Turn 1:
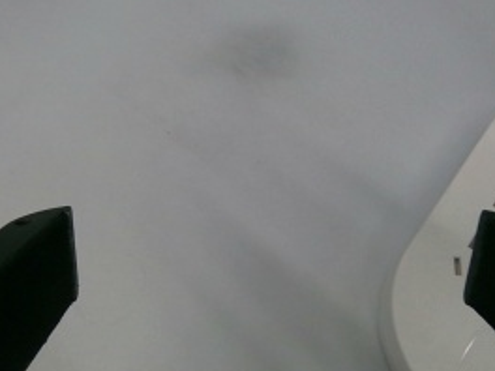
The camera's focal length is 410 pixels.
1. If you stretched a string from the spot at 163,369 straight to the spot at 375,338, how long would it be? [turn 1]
10.1 centimeters
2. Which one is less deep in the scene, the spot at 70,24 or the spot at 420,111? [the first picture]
the spot at 420,111
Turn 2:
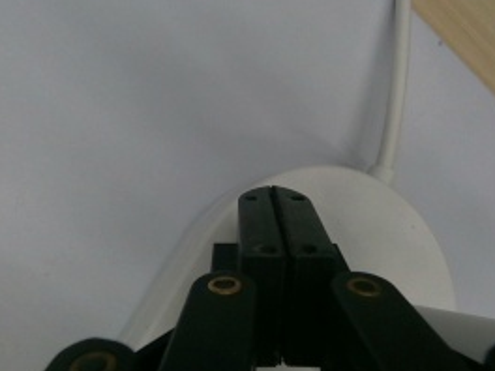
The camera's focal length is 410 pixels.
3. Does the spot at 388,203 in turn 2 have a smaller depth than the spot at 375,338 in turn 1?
yes
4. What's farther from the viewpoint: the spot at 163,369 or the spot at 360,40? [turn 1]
the spot at 360,40
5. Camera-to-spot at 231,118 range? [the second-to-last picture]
26.0 centimeters
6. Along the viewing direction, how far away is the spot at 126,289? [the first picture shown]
21.4 centimeters
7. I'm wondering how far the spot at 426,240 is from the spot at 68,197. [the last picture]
12.7 centimeters
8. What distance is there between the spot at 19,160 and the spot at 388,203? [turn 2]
12.5 centimeters
